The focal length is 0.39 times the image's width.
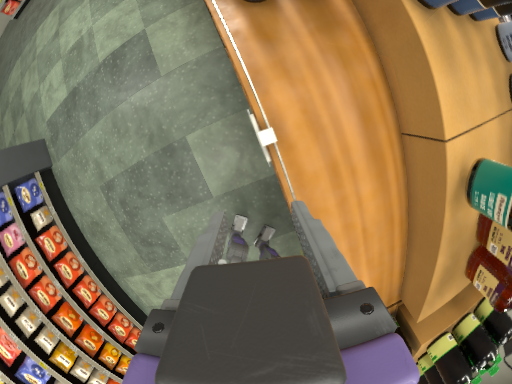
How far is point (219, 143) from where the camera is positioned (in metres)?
1.153

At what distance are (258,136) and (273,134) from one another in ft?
0.120

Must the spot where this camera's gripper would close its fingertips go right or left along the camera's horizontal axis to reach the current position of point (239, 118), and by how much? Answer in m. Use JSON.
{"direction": "left", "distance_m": 0.099}

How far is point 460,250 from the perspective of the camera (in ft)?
0.940

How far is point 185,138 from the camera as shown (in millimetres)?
1139

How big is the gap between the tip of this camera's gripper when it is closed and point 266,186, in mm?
1080

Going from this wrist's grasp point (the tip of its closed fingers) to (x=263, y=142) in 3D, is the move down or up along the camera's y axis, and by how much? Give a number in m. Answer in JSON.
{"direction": "up", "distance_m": 0.098}

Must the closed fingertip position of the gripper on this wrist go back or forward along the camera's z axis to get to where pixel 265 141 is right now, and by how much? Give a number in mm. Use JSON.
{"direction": "forward", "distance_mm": 139}

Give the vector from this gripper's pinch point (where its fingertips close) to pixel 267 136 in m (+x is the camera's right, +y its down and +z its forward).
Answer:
(0.016, -0.107, 0.136)

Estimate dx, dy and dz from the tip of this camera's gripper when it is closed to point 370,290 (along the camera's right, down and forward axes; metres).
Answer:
(0.036, 0.014, -0.114)

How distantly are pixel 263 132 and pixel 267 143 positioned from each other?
0.019 m

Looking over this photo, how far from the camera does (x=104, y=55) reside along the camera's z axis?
901 millimetres

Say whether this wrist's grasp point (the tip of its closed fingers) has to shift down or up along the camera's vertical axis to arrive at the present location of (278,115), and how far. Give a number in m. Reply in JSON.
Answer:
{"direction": "up", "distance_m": 0.152}

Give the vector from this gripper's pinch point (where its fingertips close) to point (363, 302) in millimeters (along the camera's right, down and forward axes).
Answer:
(31, 15, -118)

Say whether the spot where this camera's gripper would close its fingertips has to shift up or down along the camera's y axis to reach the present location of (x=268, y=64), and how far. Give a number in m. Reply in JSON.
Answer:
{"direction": "up", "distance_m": 0.240}

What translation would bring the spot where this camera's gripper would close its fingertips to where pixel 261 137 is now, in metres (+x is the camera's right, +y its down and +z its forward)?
(0.006, -0.105, 0.137)

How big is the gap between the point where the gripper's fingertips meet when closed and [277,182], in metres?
1.079

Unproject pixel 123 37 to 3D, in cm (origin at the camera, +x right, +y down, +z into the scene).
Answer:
(-93.2, -108.7, 87.0)

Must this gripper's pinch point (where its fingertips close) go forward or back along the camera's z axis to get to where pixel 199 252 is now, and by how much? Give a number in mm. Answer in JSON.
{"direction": "back", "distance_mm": 59}
